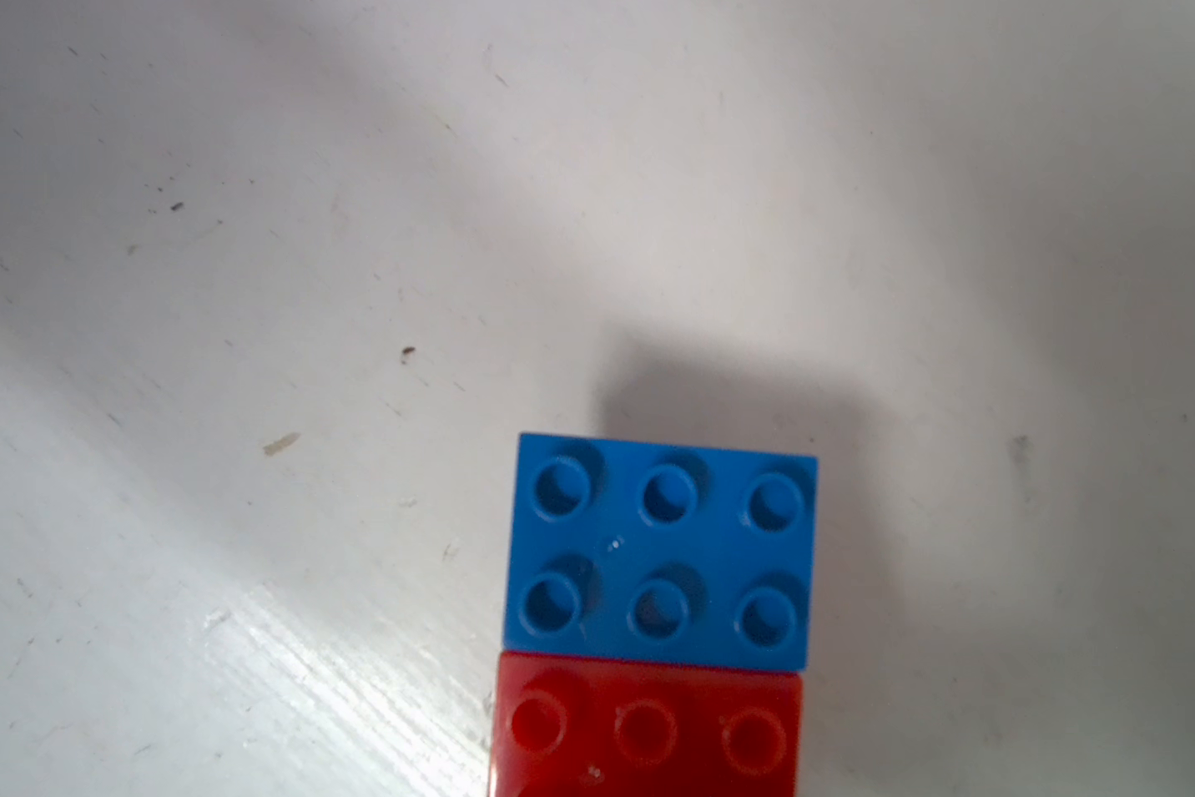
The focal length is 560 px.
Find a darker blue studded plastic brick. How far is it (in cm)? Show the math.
Location: (661, 554)
Opposite edges: (512, 541), (812, 565)
Span in the image = √((812 - 512)² + (565 - 541)²) = 301 px
Physical span ≈ 4.2 cm
Depth = focal length · physical span / span in the image = 560 · 4.2 / 301 = 7.8 cm
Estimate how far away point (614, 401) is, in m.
0.113
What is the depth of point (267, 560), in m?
0.115
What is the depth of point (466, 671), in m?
0.119
